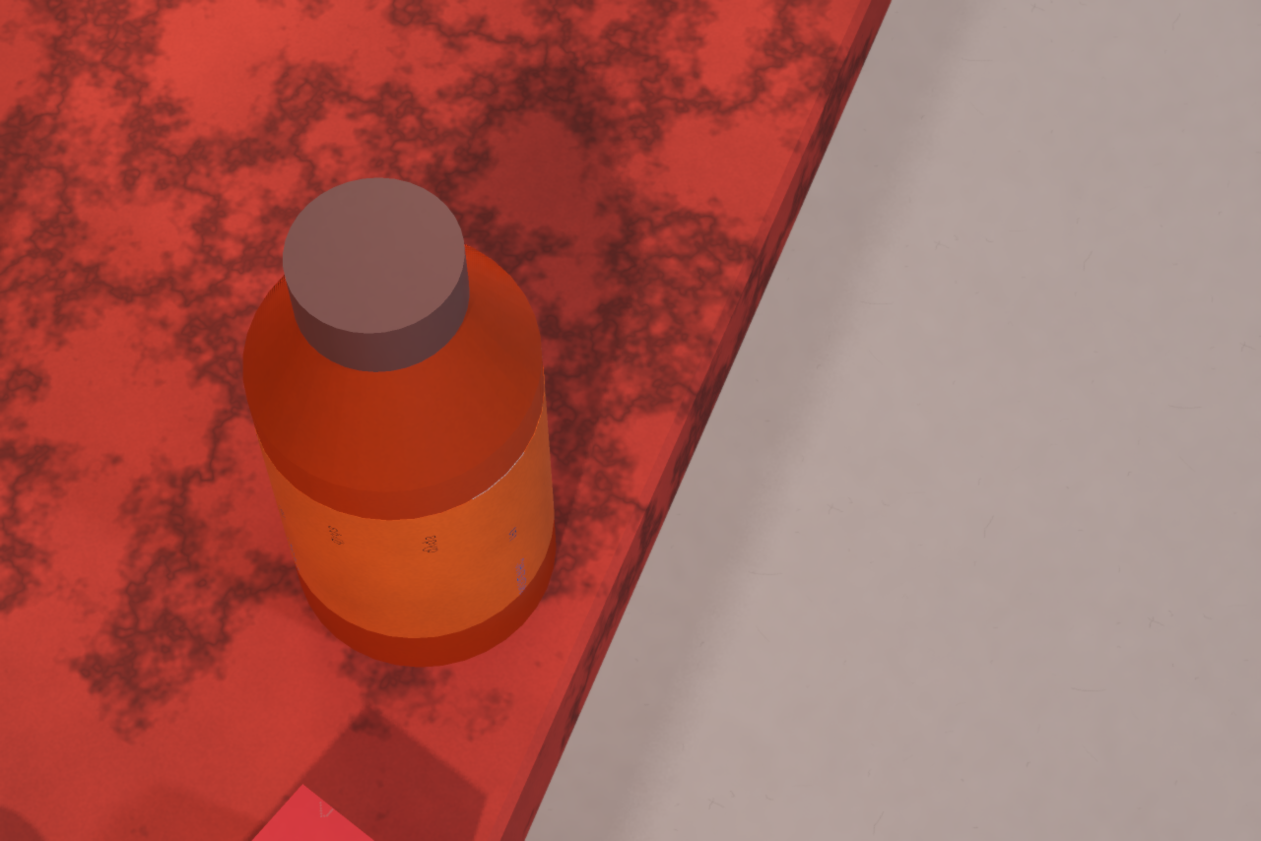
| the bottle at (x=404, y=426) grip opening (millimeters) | 51 |
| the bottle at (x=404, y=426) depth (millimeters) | 437 |
